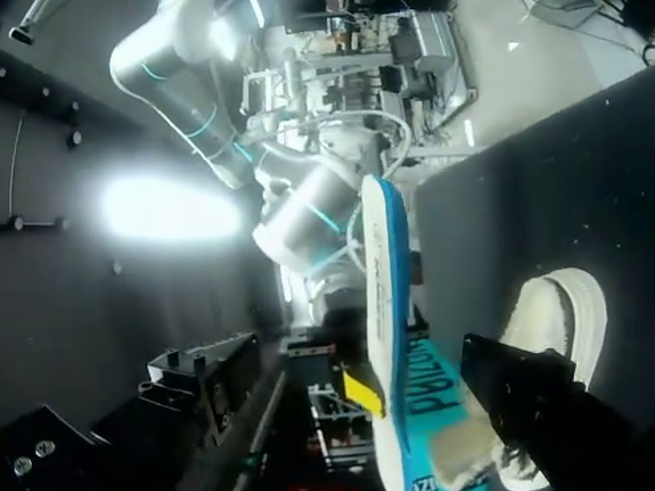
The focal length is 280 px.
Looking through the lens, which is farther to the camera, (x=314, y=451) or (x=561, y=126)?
(x=314, y=451)

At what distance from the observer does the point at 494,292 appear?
326 millimetres

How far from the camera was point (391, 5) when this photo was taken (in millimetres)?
1406

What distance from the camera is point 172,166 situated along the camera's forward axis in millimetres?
3304

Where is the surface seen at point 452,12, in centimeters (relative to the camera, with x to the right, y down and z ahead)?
(80.8, -163.5, 130.0)

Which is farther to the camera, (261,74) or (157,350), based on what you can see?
(157,350)

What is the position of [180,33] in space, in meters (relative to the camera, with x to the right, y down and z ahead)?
(-0.236, -0.315, 0.290)

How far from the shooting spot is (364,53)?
166.3 centimetres

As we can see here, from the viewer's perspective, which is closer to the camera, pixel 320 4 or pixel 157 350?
pixel 320 4

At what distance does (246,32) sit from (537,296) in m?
6.555

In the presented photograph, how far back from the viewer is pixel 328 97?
10.976ft

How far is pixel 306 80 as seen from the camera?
70.62 inches

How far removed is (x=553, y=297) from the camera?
0.150 metres

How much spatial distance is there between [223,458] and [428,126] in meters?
4.601

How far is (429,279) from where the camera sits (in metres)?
0.646

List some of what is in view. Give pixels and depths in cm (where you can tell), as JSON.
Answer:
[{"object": "insole", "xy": [384, 315]}, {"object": "shoe", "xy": [557, 328], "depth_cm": 14.3}]

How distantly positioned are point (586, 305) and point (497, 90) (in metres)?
1.536

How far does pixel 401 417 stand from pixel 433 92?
2248 millimetres
